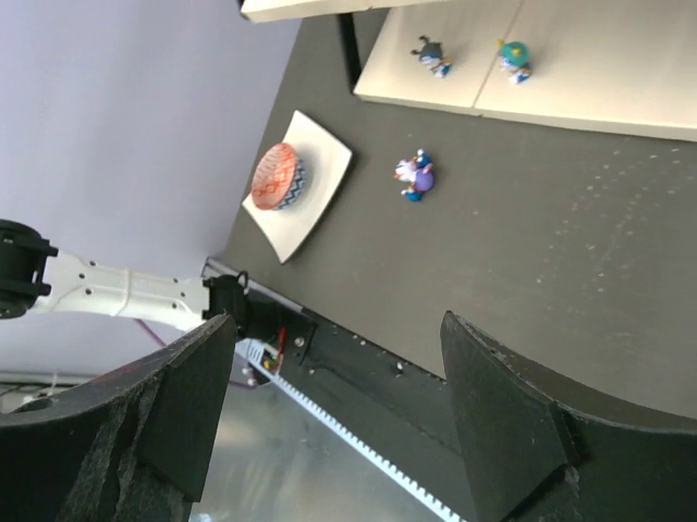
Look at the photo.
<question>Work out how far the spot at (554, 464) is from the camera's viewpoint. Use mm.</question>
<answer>The depth is 70 mm.</answer>
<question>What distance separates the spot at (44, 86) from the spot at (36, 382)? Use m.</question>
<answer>About 0.511 m.</answer>
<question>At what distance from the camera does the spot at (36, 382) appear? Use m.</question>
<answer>Estimated at 0.760 m.</answer>
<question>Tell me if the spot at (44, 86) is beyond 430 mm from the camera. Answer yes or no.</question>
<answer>Yes.</answer>
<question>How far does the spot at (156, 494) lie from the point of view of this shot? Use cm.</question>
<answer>Approximately 8.6 cm.</answer>
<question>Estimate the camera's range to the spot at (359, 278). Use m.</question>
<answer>It's roughly 0.602 m from the lens.</answer>
